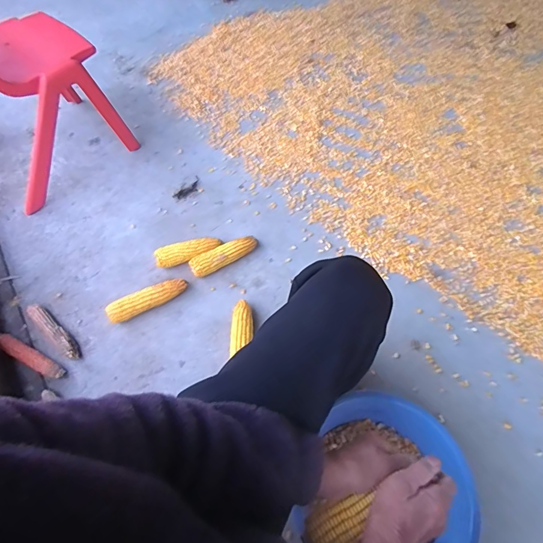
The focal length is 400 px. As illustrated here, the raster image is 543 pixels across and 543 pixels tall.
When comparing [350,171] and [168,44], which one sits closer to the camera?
[350,171]

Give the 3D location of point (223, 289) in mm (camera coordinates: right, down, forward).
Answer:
(-129, 45, 1072)

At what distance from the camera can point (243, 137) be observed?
1.401 metres

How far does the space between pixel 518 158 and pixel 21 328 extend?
1611 millimetres

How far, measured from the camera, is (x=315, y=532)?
20.27 inches

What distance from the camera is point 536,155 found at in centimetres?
136.5

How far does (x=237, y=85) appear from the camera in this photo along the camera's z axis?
1.587m

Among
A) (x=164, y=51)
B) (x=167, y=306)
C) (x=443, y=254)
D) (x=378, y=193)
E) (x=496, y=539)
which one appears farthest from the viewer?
(x=164, y=51)

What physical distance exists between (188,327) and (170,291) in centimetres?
10.3

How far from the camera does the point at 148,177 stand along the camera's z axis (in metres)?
1.320

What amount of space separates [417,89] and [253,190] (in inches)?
33.86

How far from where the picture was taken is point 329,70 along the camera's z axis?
164.9cm

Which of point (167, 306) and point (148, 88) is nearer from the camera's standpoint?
point (167, 306)

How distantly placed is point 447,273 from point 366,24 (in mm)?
1445

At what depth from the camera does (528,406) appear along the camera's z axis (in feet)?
3.029

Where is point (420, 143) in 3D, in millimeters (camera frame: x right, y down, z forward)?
(525, -453, 1393)

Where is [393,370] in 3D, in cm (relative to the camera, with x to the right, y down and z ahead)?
(28.3, 22.9, 96.3)

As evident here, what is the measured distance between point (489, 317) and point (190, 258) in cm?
78.7

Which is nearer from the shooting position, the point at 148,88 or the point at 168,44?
the point at 148,88

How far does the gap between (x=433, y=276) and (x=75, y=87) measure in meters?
1.458

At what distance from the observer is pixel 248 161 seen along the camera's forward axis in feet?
4.390

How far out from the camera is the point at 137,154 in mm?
1384

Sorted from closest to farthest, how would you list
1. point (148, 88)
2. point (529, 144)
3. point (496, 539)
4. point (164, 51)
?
1. point (496, 539)
2. point (529, 144)
3. point (148, 88)
4. point (164, 51)
